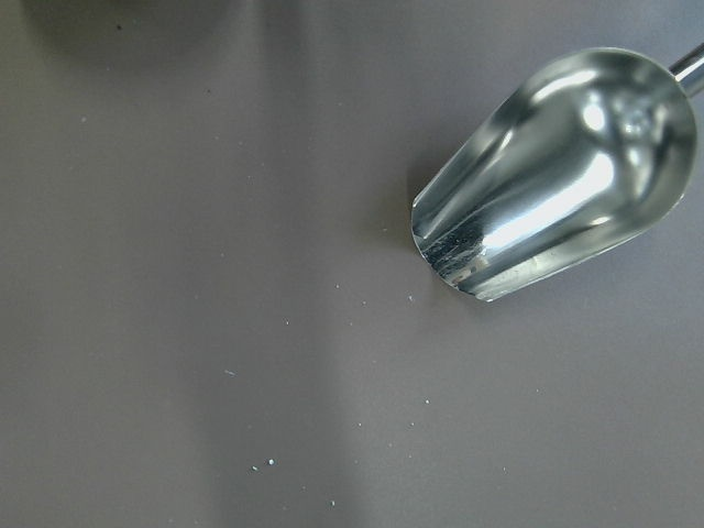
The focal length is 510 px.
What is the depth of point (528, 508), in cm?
30.6
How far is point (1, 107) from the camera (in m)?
0.306
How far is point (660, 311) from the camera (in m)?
0.294
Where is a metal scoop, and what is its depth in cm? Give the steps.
Pixel: (561, 177)
Edge pixels: (519, 86), (625, 242)
Span in the image = sqrt((625 - 519)^2 + (242 - 86)^2) = 189 px
Real span: about 9.8 cm
Depth = focal length * real span / span in the image = 510 * 9.8 / 189 = 26.4 cm
